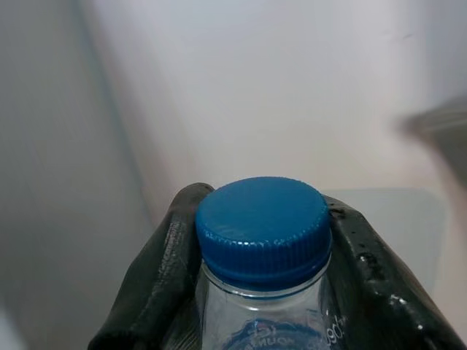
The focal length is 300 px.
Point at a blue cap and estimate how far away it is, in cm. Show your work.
Location: (263, 230)
Opposite edges: (199, 242), (328, 226)
Size in pixels = sqrt((328 - 199)**2 + (242 - 226)**2) = 130 px
Real size ~ 2.9 cm
Distance = focal length * real size / size in pixels = 300 * 2.9 / 130 = 6.7 cm
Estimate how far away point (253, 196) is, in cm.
7.6
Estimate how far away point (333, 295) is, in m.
0.07
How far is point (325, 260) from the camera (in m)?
0.07
